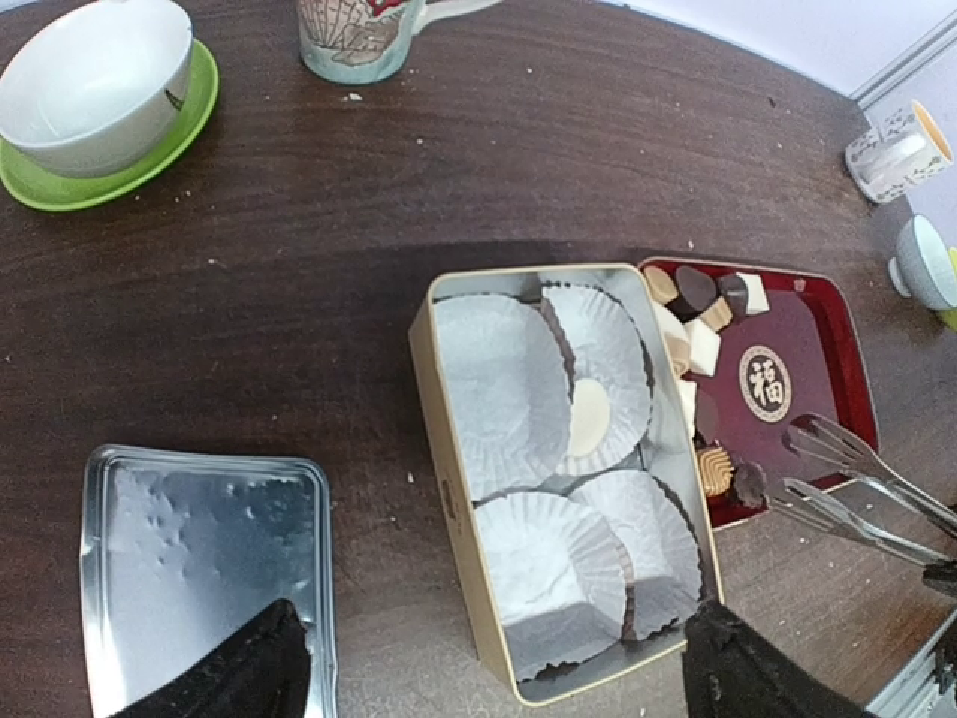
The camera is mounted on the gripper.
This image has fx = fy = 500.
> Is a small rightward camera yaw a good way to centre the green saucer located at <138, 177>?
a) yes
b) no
b
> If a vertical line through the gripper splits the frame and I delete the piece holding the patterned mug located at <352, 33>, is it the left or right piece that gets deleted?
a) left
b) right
a
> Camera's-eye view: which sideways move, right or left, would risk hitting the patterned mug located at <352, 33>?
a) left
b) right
a
